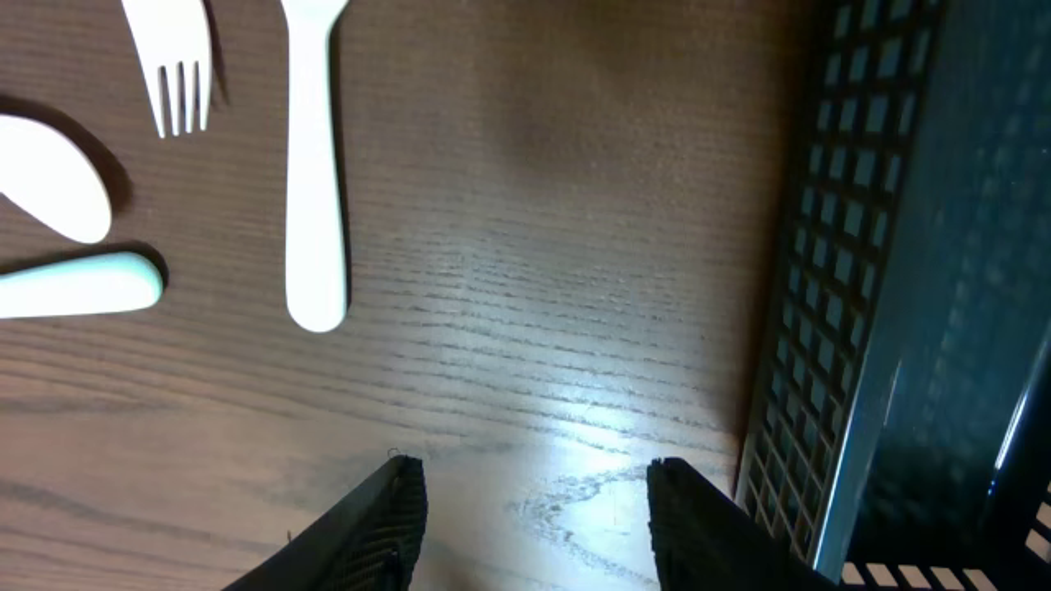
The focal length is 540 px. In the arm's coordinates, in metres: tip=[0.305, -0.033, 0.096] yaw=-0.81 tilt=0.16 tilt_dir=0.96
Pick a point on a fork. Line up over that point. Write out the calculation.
Fork: at (178, 66)
Where the gripper would land: (536, 302)
Offset right in the picture ≈ -0.120 m
Offset up in the picture ≈ 0.080 m
Picture right, in the arm's axes = (cos(yaw), sin(yaw)) = (cos(-0.81), sin(-0.81)) = (0.689, -0.724)
Picture up, in the arm's axes = (-sin(yaw), cos(yaw)) = (0.724, 0.689)
Move = offset right × picture right + offset up × picture up = -0.120 × (0.689, -0.724) + 0.080 × (0.724, 0.689) = (-0.025, 0.142) m
New position = tip + move = (0.305, -0.033) + (-0.025, 0.142) = (0.280, 0.109) m
Distance to move = √((-0.025)² + 0.142²) = 0.144 m
Lined up already (within 0.02 m)? 0.144 ≥ 0.02, so no
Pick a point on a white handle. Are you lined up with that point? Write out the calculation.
White handle: at (312, 164)
Where the gripper would land: (536, 302)
Offset right in the picture ≈ -0.077 m
Offset up in the picture ≈ 0.048 m
Picture right, in the arm's axes = (cos(yaw), sin(yaw)) = (cos(-0.81), sin(-0.81)) = (0.689, -0.724)
Picture up, in the arm's axes = (-sin(yaw), cos(yaw)) = (0.724, 0.689)
Move = offset right × picture right + offset up × picture up = -0.077 × (0.689, -0.724) + 0.048 × (0.724, 0.689) = (-0.018, 0.089) m
New position = tip + move = (0.305, -0.033) + (-0.018, 0.089) = (0.287, 0.056) m
Distance to move = √((-0.018)² + 0.089²) = 0.091 m
Lined up (within 0.02 m)? 0.091 ≥ 0.02, so no
